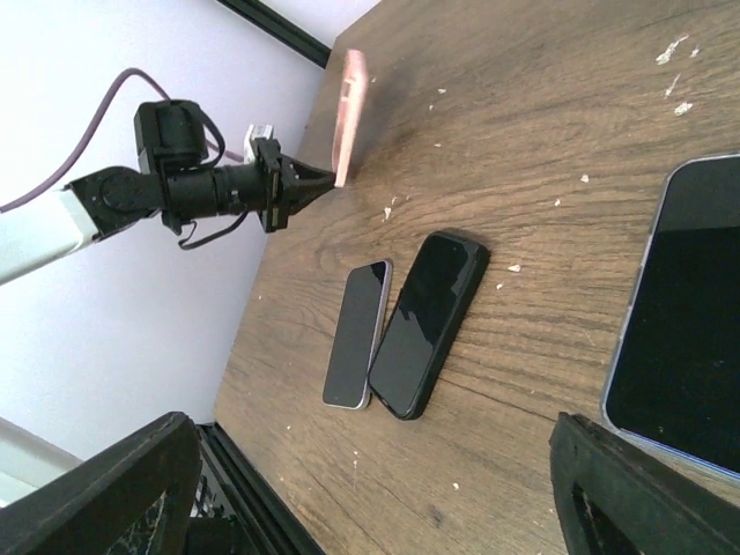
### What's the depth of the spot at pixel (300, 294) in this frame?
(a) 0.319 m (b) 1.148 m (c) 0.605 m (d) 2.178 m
c

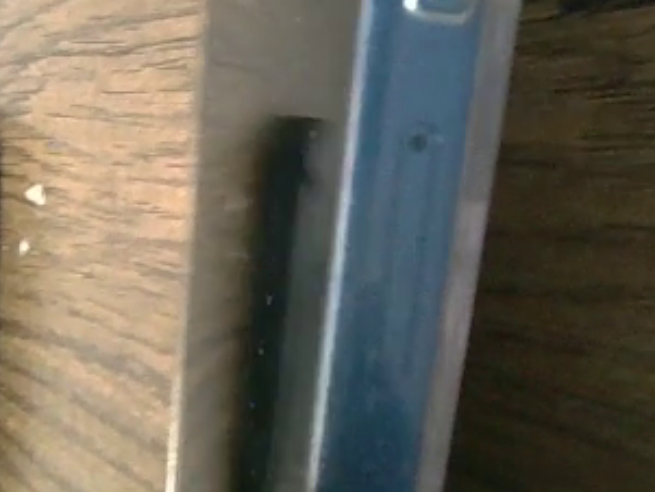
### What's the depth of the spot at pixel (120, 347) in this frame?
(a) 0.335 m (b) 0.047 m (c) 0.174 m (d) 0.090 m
c

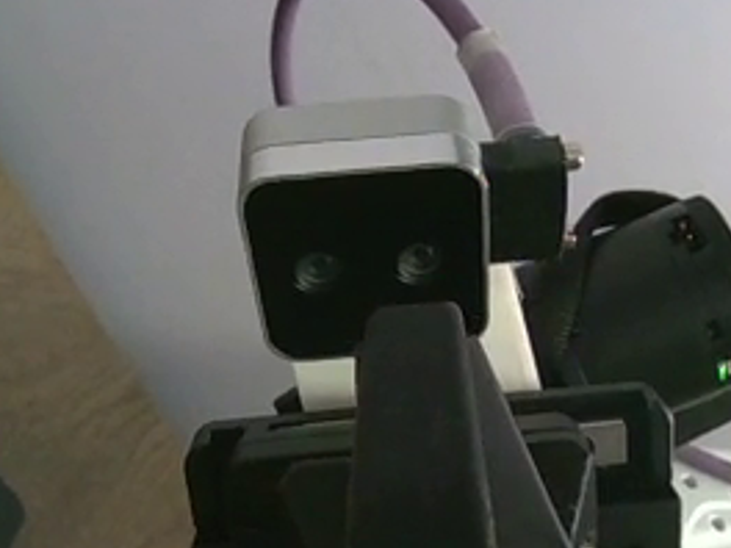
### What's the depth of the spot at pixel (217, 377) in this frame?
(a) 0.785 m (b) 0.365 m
a

